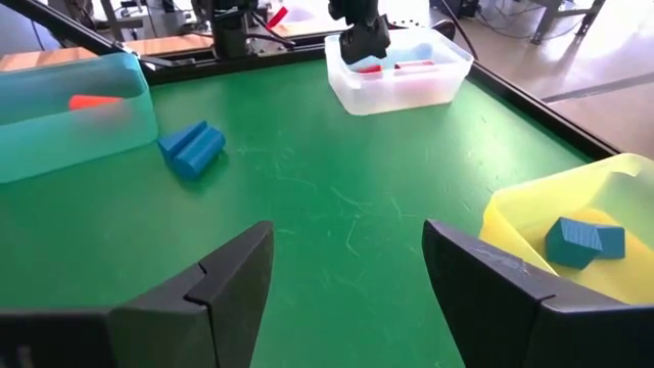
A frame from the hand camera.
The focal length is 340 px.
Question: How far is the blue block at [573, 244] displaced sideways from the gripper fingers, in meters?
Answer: right by 0.197 m

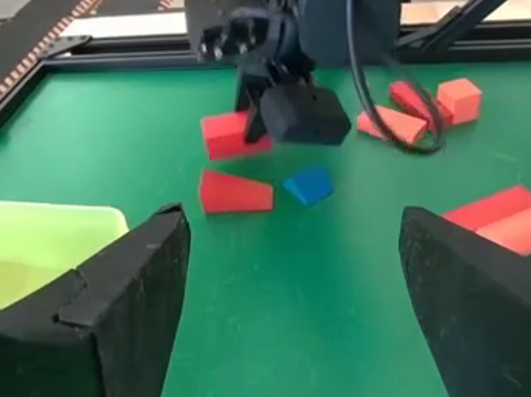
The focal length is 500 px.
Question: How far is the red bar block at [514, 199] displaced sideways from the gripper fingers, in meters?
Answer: right by 0.193 m

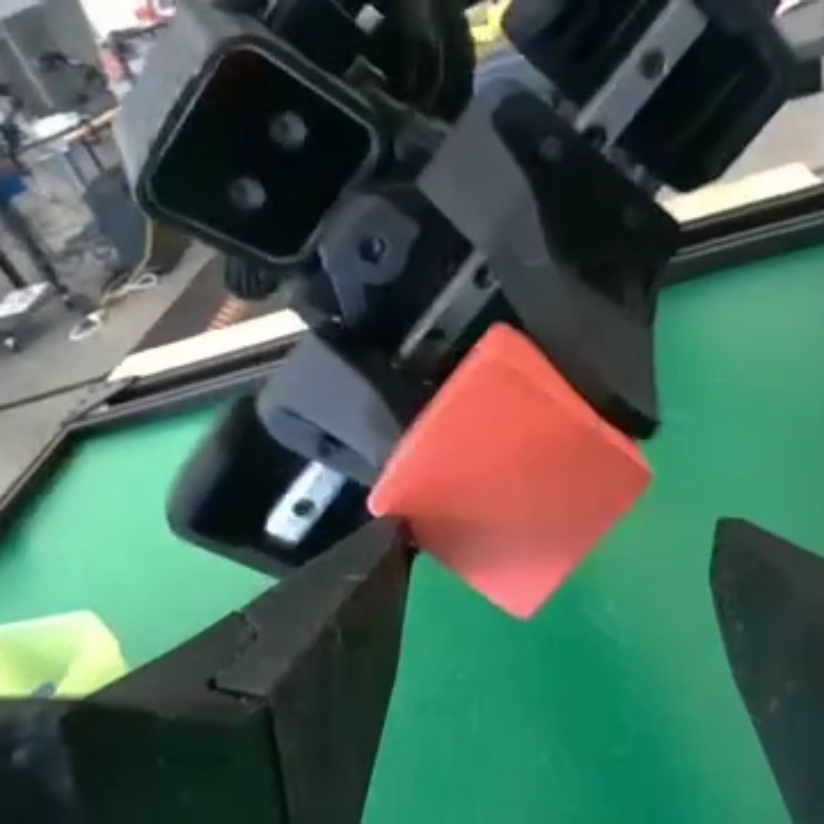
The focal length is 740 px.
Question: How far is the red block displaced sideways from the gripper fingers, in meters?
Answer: left by 0.007 m

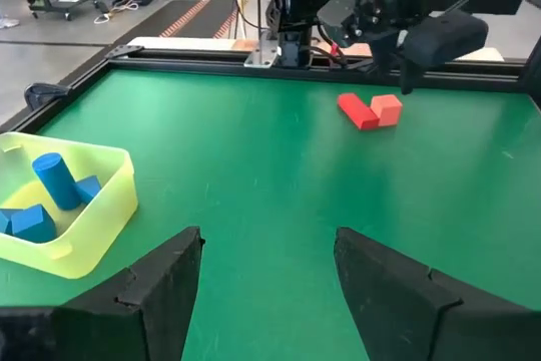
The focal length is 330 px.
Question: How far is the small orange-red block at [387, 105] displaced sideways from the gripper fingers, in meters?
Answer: right by 0.187 m

